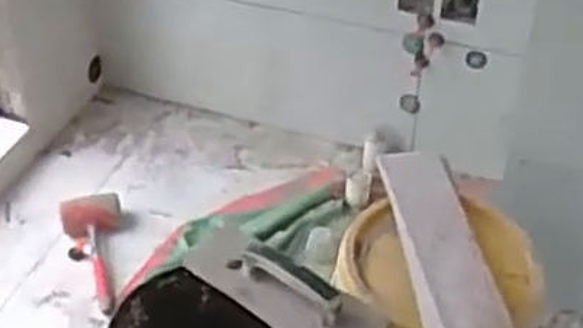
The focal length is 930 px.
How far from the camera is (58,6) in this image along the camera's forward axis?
7.462 ft

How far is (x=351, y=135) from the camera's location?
2.180m

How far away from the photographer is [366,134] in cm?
216.9

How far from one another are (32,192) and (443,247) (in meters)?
1.019

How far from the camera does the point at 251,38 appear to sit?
2.162 m

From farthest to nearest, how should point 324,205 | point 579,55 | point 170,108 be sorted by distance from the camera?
point 170,108
point 324,205
point 579,55

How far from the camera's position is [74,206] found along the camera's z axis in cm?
195.9

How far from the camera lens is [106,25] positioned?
2273 mm

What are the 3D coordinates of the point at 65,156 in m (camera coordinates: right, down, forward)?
(-0.529, -0.018, 2.148)

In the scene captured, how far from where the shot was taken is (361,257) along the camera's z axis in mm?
1460

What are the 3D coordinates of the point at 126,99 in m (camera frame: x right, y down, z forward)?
(-0.414, -0.163, 2.314)

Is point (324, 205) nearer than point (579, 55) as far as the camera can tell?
No

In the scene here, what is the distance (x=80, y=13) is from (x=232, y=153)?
527mm

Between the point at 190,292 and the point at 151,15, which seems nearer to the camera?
the point at 190,292

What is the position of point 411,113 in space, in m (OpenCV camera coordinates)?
(0.266, -0.112, 2.091)

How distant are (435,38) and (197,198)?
0.625 m

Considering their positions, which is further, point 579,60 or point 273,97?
point 273,97

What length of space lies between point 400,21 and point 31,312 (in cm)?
97.0

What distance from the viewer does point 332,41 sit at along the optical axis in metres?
2.077

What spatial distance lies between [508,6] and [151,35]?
2.829ft

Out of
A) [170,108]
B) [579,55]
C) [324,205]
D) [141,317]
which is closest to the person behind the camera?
[141,317]

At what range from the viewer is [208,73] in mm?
2243

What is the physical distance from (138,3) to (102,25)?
0.414 ft
